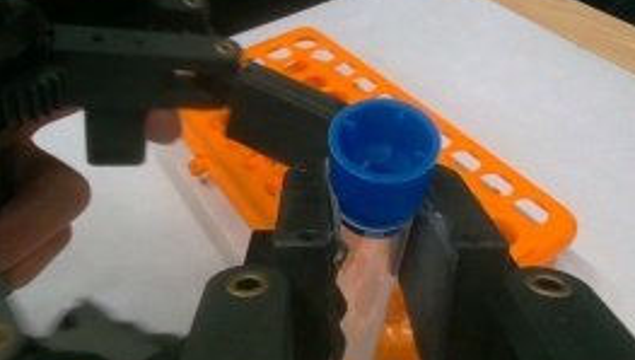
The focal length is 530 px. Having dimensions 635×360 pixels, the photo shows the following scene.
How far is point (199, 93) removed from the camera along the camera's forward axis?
0.487 ft

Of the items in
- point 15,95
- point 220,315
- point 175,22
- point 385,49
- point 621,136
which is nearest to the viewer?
point 220,315

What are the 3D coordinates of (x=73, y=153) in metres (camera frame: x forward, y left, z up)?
(0.381, 0.178, 0.020)

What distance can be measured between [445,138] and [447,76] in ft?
0.455

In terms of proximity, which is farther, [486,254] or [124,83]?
[124,83]

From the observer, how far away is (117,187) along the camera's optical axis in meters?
0.354

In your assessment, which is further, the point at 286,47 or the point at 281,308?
the point at 286,47

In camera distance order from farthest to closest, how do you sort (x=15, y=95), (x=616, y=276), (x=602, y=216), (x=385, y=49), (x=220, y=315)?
(x=385, y=49)
(x=602, y=216)
(x=616, y=276)
(x=15, y=95)
(x=220, y=315)

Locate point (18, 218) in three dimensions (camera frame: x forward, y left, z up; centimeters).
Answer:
(15.8, 9.1, -1.2)

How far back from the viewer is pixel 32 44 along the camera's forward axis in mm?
129

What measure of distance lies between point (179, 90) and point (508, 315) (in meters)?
0.108

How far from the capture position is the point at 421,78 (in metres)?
0.420

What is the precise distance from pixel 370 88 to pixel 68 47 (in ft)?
0.791

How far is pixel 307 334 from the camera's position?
7.5 centimetres

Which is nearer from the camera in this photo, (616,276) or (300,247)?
(300,247)

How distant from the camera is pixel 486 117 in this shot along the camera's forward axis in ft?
1.254

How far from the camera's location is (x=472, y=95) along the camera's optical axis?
40.1cm

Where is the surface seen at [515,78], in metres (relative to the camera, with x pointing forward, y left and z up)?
(0.414, -0.156, 0.080)

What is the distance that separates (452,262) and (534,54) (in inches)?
16.30

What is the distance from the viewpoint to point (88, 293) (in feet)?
0.972

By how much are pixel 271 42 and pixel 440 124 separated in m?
0.149

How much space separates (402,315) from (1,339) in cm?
16.0

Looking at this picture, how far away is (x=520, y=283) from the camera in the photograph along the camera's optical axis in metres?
0.070
